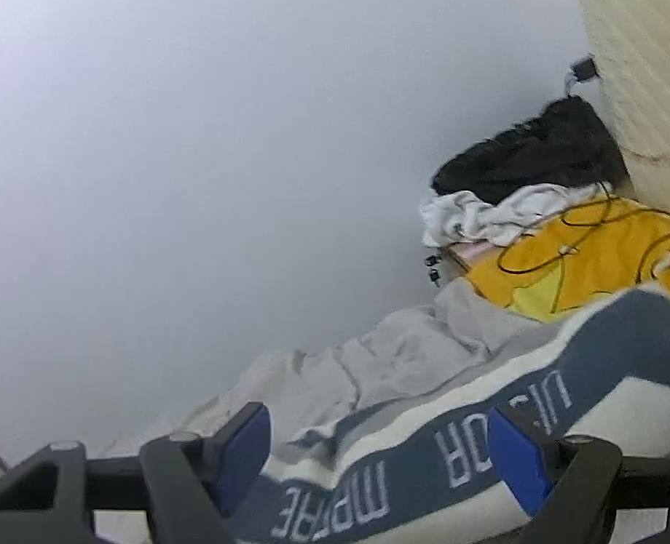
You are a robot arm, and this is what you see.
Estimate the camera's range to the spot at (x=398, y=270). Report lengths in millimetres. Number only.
1370
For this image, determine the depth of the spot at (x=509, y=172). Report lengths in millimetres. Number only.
1152
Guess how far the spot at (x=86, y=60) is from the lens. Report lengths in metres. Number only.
1.213
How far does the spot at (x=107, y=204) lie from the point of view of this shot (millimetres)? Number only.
1334
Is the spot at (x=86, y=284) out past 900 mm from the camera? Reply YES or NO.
YES
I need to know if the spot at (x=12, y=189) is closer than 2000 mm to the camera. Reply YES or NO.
YES
